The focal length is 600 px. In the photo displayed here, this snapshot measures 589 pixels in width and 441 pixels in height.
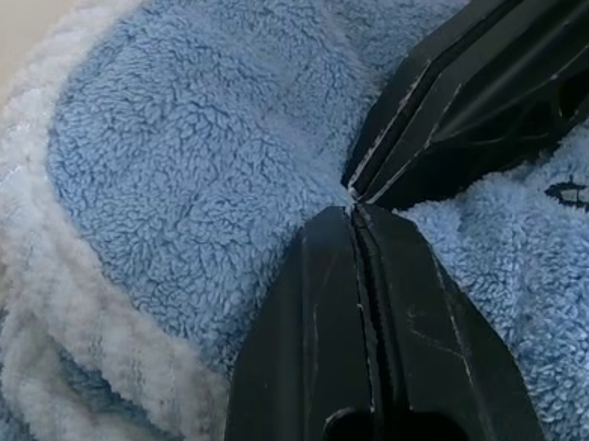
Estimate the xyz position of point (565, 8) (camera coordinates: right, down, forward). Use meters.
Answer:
(0.052, -0.041, 0.111)

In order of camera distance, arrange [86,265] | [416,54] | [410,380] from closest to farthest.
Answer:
1. [410,380]
2. [86,265]
3. [416,54]

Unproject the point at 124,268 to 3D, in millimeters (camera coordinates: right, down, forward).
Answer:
(-24, 7, 85)

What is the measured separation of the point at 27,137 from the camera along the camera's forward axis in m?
0.09

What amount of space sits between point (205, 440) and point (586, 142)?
0.287ft

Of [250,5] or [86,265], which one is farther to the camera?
[250,5]

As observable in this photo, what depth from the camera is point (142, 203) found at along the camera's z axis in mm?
91

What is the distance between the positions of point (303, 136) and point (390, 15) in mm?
42

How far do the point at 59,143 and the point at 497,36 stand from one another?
0.08 m

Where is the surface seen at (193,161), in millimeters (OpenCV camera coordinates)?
(-16, -10, 97)

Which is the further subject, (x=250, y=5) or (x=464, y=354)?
(x=250, y=5)

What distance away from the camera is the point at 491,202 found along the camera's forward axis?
0.11 m

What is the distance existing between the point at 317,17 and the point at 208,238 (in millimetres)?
61

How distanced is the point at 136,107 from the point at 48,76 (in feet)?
0.05

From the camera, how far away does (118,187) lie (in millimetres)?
91

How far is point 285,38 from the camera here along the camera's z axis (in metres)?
0.12

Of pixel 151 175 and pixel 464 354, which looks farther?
pixel 151 175

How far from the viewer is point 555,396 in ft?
0.25

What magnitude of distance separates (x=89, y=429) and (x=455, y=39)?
9.3 cm

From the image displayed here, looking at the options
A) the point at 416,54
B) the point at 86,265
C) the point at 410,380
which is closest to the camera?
the point at 410,380

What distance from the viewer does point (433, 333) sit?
0.215 feet

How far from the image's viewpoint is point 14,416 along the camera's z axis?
84 millimetres

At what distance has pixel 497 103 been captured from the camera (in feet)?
0.35
